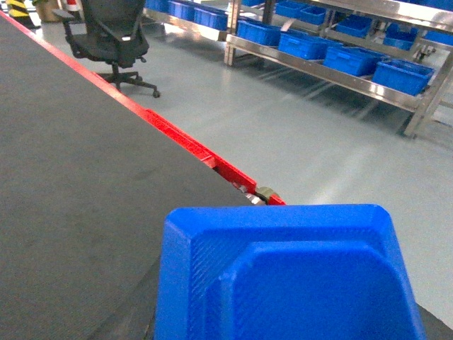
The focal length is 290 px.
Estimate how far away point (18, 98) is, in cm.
63.6
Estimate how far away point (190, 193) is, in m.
0.450
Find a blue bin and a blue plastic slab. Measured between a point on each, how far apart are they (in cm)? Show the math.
Blue bin: pixel (405, 79), depth ~ 214.9 cm
Blue plastic slab: pixel (239, 267), depth ~ 5.2 cm
Difference in the image plane ~ 150.0 cm
Depth difference = 214.9 - 5.2 = 209.7 cm
Straight-line distance = sqrt(difference in the image plane**2 + depth difference**2) = sqrt(150.0**2 + 209.7**2) = 257.8 cm
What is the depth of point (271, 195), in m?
0.490
